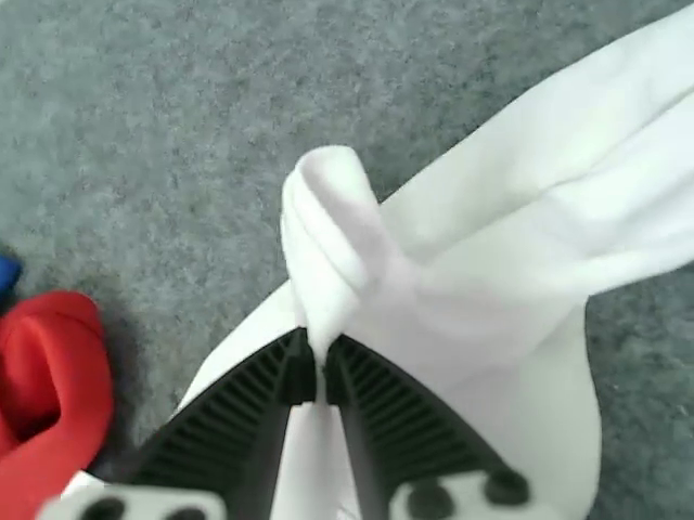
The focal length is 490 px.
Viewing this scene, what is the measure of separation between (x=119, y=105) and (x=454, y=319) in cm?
21.3

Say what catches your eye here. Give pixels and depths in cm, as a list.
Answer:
- white shirt [511, 229]: 17.0 cm

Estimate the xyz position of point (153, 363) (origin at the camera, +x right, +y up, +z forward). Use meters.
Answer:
(-0.082, -0.045, 0.212)

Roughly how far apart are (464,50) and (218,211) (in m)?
0.135

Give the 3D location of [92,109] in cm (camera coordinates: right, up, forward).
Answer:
(-13.8, 8.2, 26.9)

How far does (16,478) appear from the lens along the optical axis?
169 millimetres

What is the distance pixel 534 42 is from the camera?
215 mm

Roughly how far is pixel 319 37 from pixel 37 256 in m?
0.179

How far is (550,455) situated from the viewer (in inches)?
6.06

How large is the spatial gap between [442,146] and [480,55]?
4.8 cm

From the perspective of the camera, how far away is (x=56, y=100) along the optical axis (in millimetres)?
279

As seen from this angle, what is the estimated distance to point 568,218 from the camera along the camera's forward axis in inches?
6.60

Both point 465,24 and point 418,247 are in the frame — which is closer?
point 418,247

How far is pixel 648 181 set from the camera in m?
0.165

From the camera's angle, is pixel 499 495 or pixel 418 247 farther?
pixel 418 247

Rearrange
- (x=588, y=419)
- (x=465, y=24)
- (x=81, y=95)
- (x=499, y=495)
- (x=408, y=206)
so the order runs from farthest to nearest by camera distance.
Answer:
(x=81, y=95), (x=465, y=24), (x=408, y=206), (x=588, y=419), (x=499, y=495)

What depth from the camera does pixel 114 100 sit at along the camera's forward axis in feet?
0.878

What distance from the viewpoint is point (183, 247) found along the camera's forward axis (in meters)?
0.227
